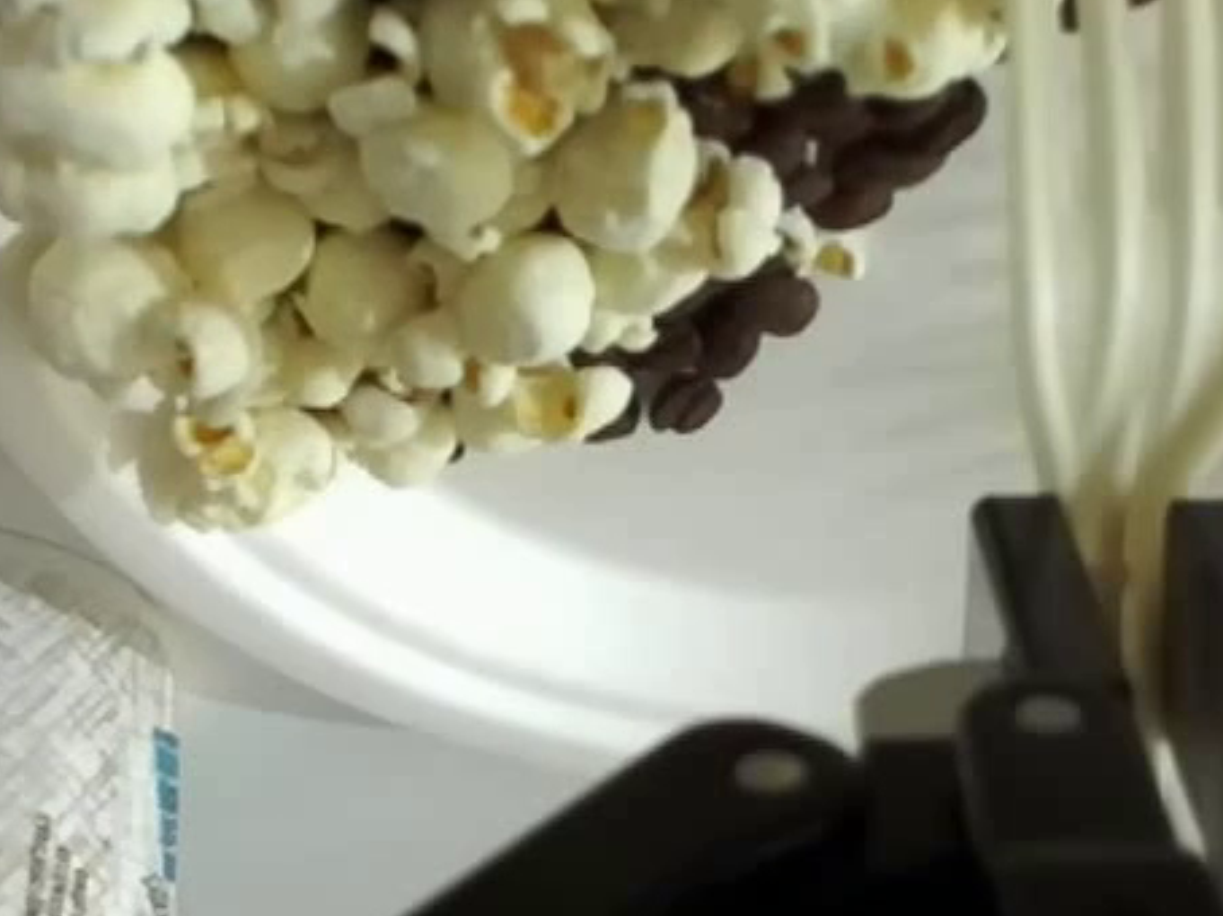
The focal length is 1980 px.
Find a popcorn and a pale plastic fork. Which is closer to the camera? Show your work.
Popcorn: pixel (523, 303), depth ≈ 19.3 cm
Pale plastic fork: pixel (1157, 203), depth ≈ 17.0 cm
Depths: 17.0 < 19.3
Closer: pale plastic fork
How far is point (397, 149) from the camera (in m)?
0.18
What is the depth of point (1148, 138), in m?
0.17
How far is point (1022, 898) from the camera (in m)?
0.10
